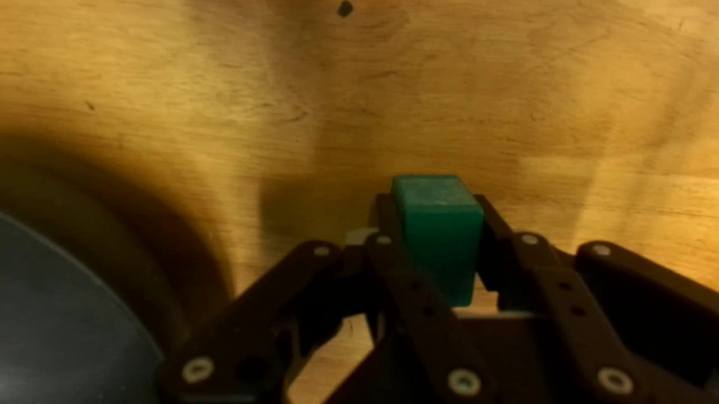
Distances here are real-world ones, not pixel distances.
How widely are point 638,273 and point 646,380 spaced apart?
4.7 cm

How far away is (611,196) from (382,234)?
103 millimetres

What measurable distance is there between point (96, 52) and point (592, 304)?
17.0cm

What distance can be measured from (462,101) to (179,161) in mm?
109

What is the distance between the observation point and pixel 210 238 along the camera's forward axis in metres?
0.168

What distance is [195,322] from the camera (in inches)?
7.05

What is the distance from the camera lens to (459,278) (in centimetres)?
14.6

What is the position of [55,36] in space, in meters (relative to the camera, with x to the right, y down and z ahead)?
(-0.106, -0.058, 0.142)

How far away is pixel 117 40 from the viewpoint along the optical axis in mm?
142

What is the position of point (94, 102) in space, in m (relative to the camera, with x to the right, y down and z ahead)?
(-0.097, -0.037, 0.149)

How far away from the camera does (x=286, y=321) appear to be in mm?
94

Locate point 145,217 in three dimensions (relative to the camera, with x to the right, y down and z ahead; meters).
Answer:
(-0.086, 0.006, 0.164)

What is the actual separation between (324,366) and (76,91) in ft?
0.509

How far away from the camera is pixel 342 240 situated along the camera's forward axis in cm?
17.2

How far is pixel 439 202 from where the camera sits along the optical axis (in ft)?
0.462

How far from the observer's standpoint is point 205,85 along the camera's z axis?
0.485 ft

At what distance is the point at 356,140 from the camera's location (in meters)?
0.157

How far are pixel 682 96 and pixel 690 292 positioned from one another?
9.0 cm
